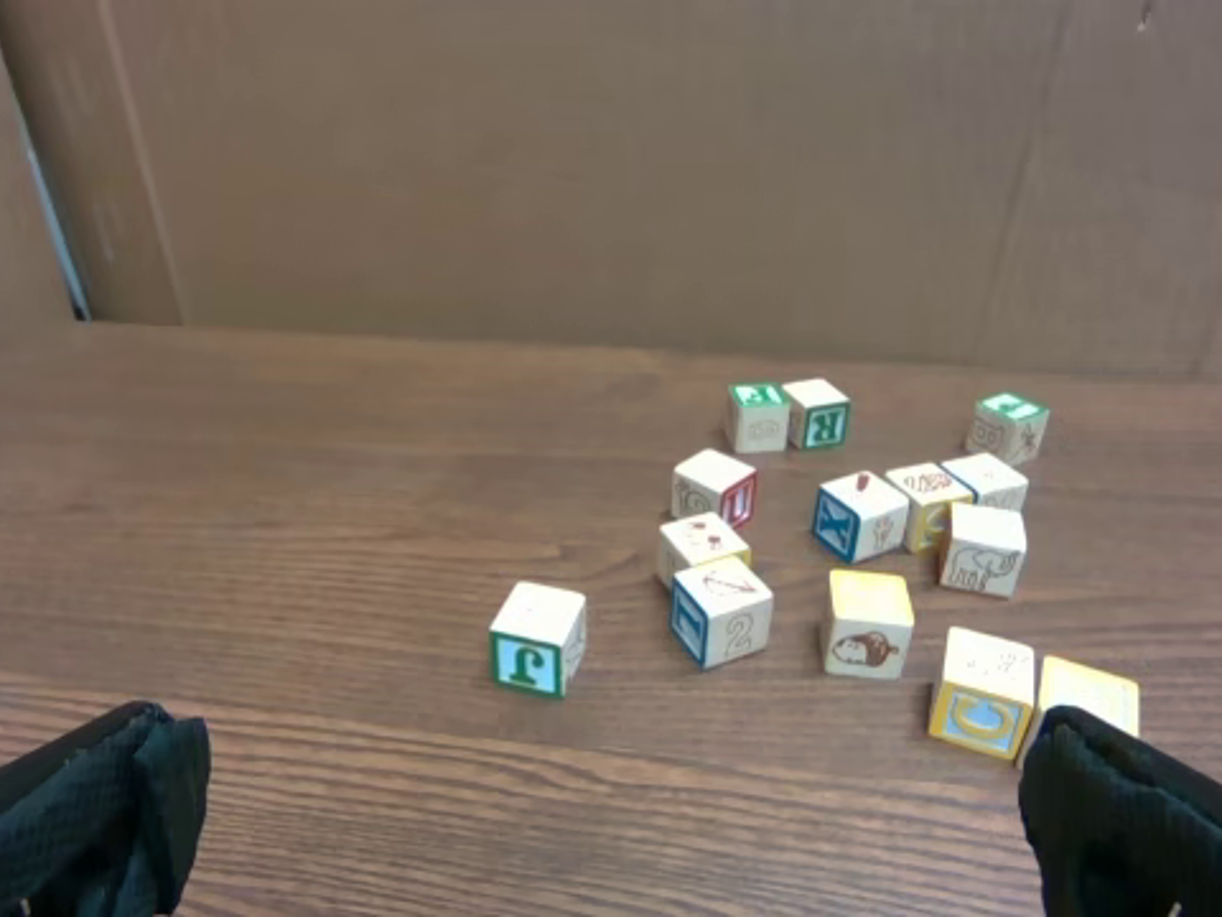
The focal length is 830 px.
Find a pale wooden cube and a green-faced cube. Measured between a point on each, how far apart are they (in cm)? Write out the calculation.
Pale wooden cube: pixel (866, 632), depth ≈ 31.7 cm
Green-faced cube: pixel (538, 627), depth ≈ 31.5 cm
Difference in the image plane ≈ 12.6 cm
Depth difference = 31.7 − 31.5 = 0.2 cm
Total distance = √(difference in the image plane² + depth difference²) = √(12.6² + 0.2²) = 12.6 cm
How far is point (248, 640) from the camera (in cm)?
35.4
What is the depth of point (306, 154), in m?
0.63
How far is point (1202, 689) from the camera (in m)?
0.32
